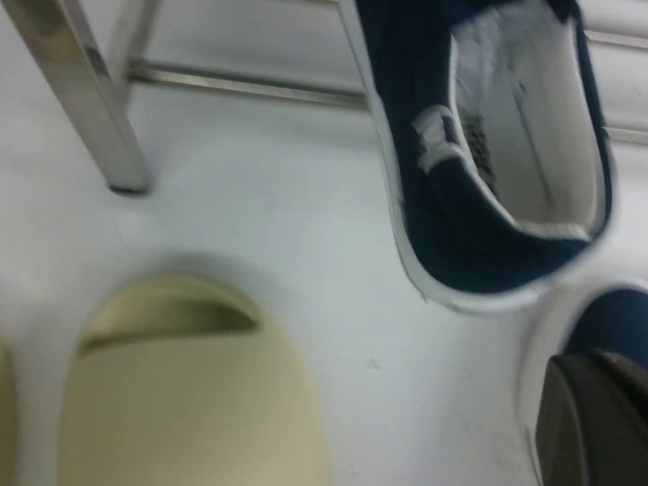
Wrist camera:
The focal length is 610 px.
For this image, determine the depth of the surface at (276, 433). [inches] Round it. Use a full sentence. In camera coordinates, the surface at (276, 433) has a depth of 11 inches.
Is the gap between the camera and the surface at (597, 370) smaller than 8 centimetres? no
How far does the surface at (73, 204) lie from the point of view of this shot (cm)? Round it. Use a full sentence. Relative to the camera, the surface at (73, 204) sits at a depth of 33 centimetres.
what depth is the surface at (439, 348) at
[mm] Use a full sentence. From the viewpoint of this photo, the surface at (439, 348) is 323 millimetres away.
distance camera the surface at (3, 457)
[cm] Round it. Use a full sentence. The depth of the surface at (3, 457) is 28 centimetres.
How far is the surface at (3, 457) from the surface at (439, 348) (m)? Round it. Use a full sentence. The surface at (3, 457) and the surface at (439, 348) are 0.21 metres apart.
